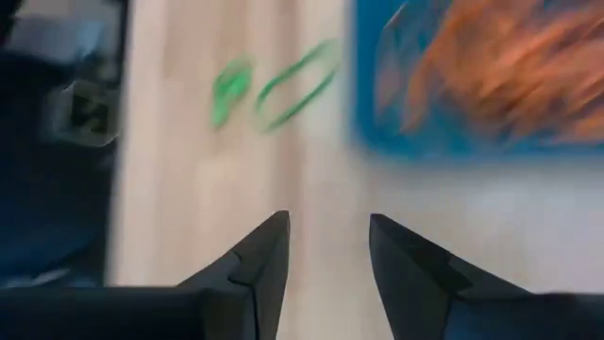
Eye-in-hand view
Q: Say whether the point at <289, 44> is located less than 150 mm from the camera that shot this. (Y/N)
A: N
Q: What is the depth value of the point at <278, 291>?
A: 3.4 in
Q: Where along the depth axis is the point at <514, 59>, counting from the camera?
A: 6.0 in
